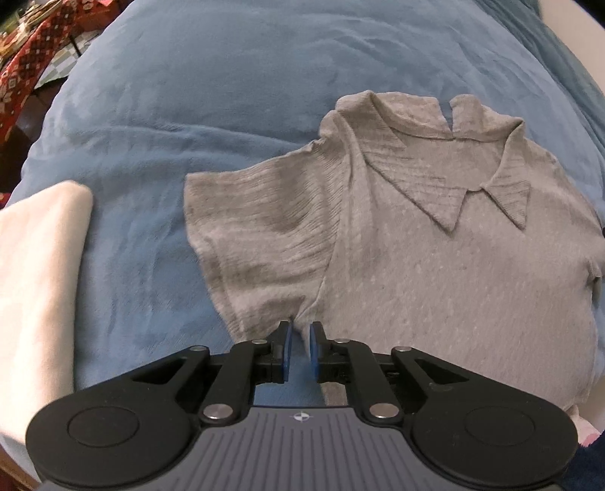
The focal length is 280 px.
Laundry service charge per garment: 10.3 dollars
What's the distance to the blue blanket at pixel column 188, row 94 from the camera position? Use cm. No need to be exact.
27 centimetres.
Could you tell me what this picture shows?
A black two-fingered gripper is held over a grey collared top spread out on a blue cloth surface, with a folded cream cloth off to the left.
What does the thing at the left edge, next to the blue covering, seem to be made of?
It seems to be made of soft, cream-coloured fabric.
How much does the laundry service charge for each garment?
10.3 dollars
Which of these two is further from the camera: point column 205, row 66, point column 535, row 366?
Point column 205, row 66 lies farther out.
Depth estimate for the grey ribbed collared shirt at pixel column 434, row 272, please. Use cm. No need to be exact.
Somewhere near 25 centimetres.
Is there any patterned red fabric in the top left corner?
Yes, there is red patterned fabric in that corner.
